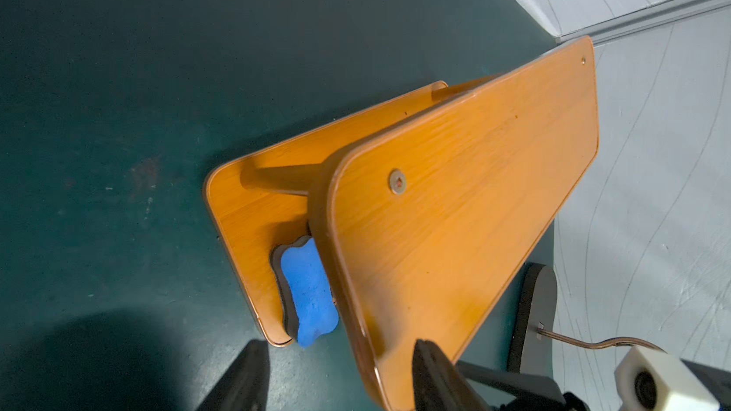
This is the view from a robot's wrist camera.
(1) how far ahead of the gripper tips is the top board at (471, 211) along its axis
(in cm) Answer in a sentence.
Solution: Along the tool axis, the top board at (471, 211) sits beyond the tool tip by 5.5cm.
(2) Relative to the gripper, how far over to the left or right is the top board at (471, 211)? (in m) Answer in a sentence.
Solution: Compared with the fingertips, the top board at (471, 211) sits off to the side by 0.060m right.
